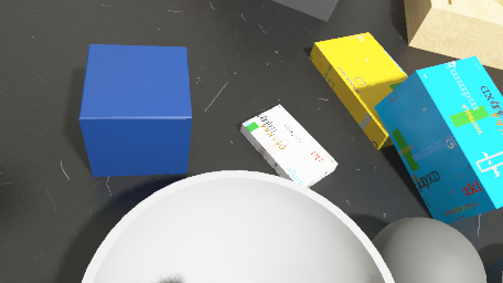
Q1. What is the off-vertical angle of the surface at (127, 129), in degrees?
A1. 0°

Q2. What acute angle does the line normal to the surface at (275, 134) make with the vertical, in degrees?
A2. 0°

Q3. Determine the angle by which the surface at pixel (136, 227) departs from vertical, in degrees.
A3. 12°

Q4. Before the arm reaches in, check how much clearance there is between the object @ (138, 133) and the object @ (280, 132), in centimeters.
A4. 3.8cm

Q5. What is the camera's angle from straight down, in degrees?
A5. 38°

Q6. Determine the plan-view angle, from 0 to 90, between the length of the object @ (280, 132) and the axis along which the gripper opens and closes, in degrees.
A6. 53°

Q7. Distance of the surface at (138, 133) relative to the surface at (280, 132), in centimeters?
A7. 10.0cm

